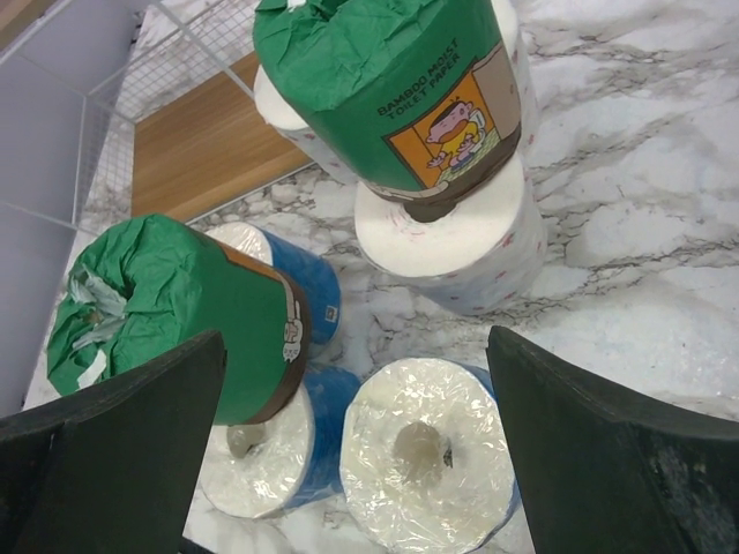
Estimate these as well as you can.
Question: If depth keying removed only the more distant of the green-wrapped paper towel roll at (404, 83) and the white roll at (273, 109), would the white roll at (273, 109) disappear from the picture?
Answer: Yes.

Question: If the photo were rotated 90 degrees counterclockwise, would the white roll at (273, 109) appear above or below the green-wrapped paper towel roll at (404, 83)?
Answer: Below.

Question: Going to the green-wrapped paper towel roll at (404, 83) after the white roll at (273, 109), would the gripper head left or right?
Answer: Right.

